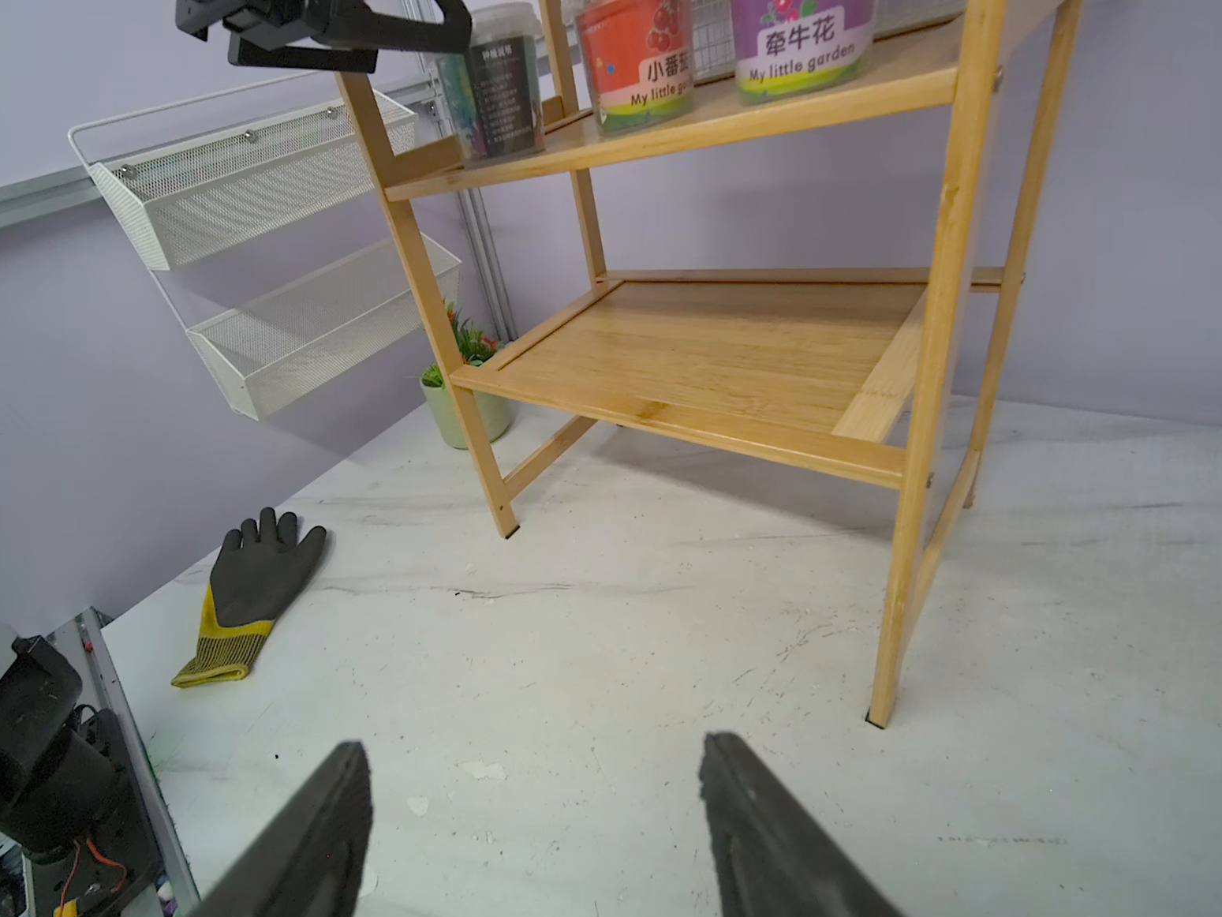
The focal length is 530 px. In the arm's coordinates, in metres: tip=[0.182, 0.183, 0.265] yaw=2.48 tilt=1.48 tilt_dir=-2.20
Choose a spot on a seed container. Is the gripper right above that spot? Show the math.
Seed container: at (494, 83)
Where the gripper would land: below the picture
Offset right in the picture ≈ 0.000 m
Offset up in the picture ≈ 0.321 m
Picture right, in the arm's axes = (cos(yaw), sin(yaw)) = (cos(2.48), sin(2.48)) = (-0.789, 0.614)
Picture up, in the arm's axes = (-sin(yaw), cos(yaw)) = (-0.614, -0.789)
Move = offset right × picture right + offset up × picture up = 0.000 × (-0.789, 0.614) + 0.321 × (-0.614, -0.789) = (-0.197, -0.253) m
Goal = tip + move = (0.182, 0.183) + (-0.197, -0.253) = (-0.015, -0.070) m
Distance to move = √((-0.197)² + (-0.253)²) = 0.321 m
Lined up (within 0.02 m)? 0.321 ≥ 0.02, so no
